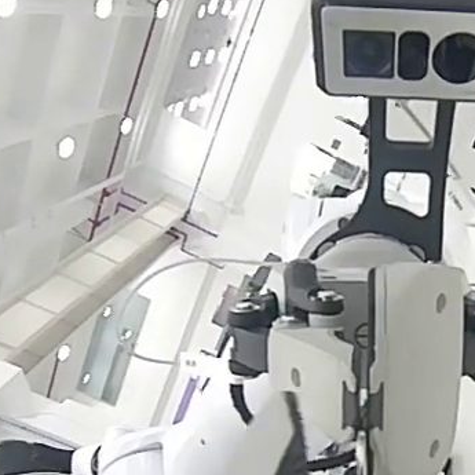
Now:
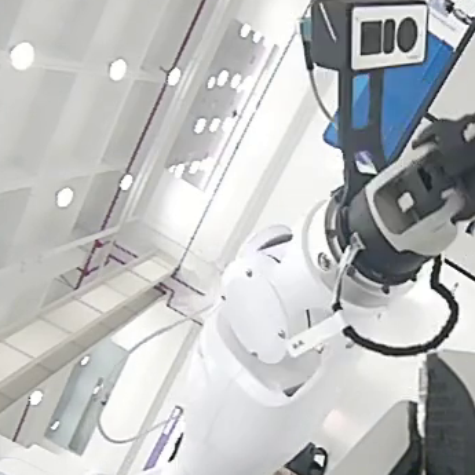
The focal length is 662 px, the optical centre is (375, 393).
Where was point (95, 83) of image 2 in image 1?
[83, 23]
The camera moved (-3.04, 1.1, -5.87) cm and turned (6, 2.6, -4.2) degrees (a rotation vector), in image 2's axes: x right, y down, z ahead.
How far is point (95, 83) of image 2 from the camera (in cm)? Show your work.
Match in image 1: (83, 23)
Lens distortion: too large to triangulate
Depth ≈ 504.7 cm
